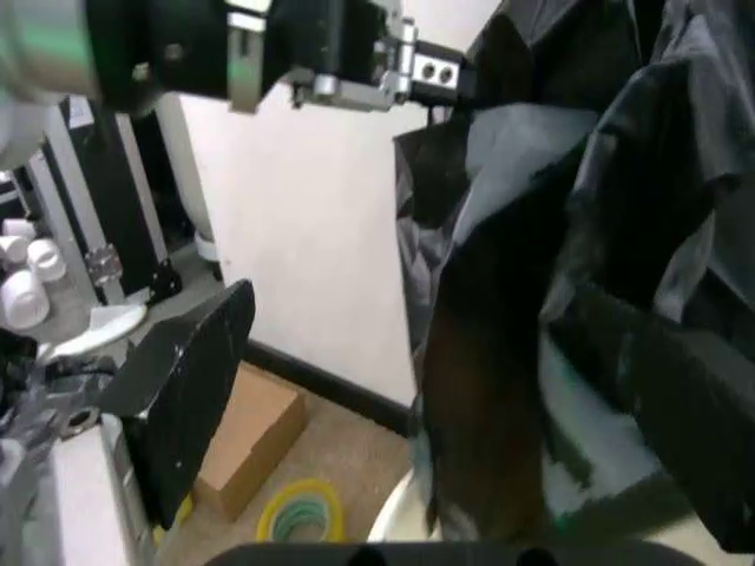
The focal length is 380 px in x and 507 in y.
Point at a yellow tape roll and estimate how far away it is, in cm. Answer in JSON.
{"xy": [310, 500], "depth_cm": 55.6}
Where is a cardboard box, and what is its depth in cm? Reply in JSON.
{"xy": [263, 421], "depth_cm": 65.6}
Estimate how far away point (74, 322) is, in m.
1.154
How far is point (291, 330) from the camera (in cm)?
75.9
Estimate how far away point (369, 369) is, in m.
0.658
